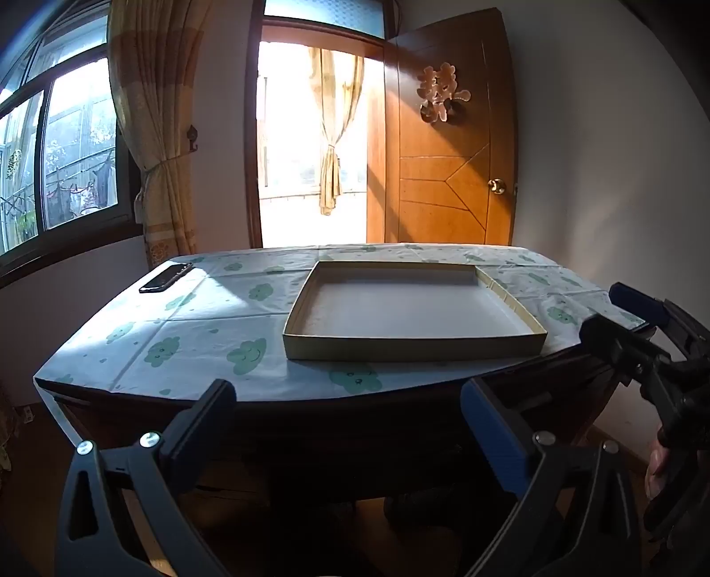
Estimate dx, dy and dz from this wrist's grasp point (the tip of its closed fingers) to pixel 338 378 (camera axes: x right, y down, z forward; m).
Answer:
(-0.007, 0.034, 0.110)

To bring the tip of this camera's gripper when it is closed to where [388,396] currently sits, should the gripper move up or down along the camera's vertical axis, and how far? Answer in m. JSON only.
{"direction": "down", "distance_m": 0.045}

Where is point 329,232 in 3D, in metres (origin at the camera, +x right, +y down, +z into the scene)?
(-0.208, -0.822, 3.054)

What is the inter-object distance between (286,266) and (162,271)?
0.317 meters

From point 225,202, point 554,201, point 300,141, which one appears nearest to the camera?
point 554,201

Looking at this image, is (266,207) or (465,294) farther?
(266,207)

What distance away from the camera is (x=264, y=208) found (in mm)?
2619

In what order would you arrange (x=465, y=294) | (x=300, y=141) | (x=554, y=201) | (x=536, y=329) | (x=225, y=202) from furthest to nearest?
1. (x=300, y=141)
2. (x=225, y=202)
3. (x=554, y=201)
4. (x=465, y=294)
5. (x=536, y=329)

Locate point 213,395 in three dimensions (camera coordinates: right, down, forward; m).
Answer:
(-0.050, 0.034, 0.088)

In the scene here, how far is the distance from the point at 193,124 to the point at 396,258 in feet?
3.375

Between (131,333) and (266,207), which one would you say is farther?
(266,207)

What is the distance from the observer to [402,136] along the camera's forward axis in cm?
119.7

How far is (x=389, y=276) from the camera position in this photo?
0.475m

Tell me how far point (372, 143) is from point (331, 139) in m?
1.504

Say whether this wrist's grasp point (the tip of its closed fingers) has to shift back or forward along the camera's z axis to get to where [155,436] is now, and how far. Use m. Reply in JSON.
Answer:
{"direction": "back", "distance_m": 0.071}

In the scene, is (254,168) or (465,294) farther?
(254,168)

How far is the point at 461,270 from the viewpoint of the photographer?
469 mm

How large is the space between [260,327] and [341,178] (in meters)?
2.954

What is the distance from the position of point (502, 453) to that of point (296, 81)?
3.315m

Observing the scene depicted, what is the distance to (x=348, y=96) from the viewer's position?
2.475 metres

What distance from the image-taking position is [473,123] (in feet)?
2.805

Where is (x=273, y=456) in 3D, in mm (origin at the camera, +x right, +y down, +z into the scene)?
(-71, 148, 227)

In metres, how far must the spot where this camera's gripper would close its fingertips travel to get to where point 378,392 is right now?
0.105

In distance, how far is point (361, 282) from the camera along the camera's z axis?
0.459m

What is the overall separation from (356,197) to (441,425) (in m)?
3.129

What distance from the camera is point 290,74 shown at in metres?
2.117

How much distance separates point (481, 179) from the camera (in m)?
0.933
